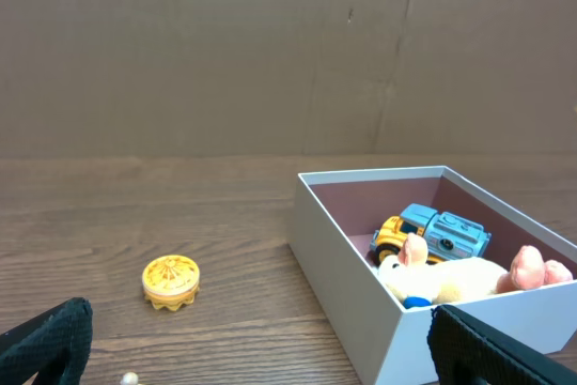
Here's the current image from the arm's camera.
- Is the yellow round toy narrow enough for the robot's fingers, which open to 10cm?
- Yes.
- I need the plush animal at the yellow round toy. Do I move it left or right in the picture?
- Left.
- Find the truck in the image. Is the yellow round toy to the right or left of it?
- Left.
